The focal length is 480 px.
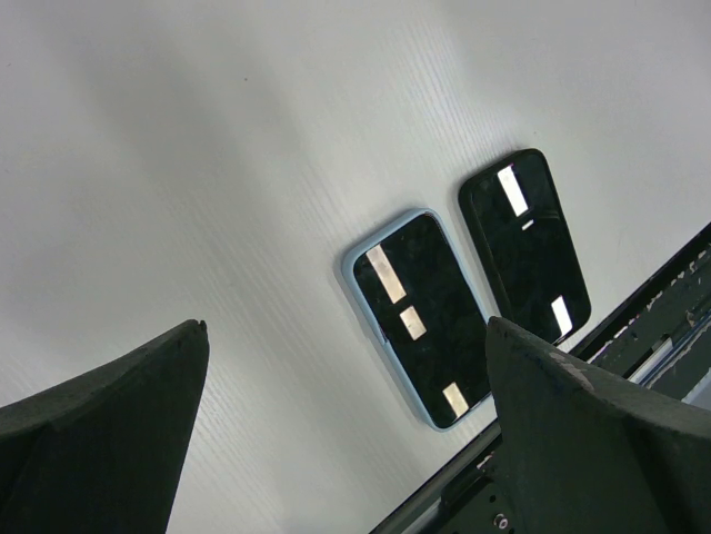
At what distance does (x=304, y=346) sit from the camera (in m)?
0.30

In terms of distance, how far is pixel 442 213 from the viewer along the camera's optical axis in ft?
1.08

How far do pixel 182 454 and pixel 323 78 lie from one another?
0.751ft

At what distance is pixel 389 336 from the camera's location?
31.1 centimetres

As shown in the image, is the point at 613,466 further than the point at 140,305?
No

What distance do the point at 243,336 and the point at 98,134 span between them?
0.13 meters

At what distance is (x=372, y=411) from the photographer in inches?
12.80

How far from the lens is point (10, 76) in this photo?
224mm

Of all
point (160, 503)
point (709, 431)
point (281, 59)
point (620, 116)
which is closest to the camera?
point (709, 431)

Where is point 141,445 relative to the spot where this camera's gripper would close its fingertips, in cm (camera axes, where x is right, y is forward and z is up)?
(-4.2, -4.9, -1.9)

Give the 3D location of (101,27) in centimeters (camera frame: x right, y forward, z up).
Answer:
(-12.7, 23.6, 11.9)

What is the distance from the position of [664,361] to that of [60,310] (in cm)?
48.8

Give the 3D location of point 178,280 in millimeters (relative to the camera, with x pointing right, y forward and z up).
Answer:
(-98, 265, -8)

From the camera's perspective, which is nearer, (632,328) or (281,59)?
(281,59)

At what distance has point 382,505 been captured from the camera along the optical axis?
338 millimetres

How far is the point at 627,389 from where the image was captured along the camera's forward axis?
9.1cm

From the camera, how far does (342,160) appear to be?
296mm

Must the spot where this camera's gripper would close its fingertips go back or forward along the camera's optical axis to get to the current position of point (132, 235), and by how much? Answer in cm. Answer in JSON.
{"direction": "forward", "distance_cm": 10.3}

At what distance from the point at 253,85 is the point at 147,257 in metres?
0.11

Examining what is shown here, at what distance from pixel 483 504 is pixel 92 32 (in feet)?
1.31

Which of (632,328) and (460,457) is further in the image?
(632,328)

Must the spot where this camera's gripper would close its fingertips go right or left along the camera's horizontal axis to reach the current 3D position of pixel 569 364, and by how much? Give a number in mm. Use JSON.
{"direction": "right", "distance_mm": 50}

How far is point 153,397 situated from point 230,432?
0.20m

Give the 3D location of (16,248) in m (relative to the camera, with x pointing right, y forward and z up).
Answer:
(-0.167, 0.232, 0.009)

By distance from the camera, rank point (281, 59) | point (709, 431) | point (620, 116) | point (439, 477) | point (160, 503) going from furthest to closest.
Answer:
point (620, 116) → point (439, 477) → point (281, 59) → point (160, 503) → point (709, 431)

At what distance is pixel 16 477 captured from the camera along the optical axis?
6.3 centimetres

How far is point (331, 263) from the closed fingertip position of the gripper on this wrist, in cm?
15.3
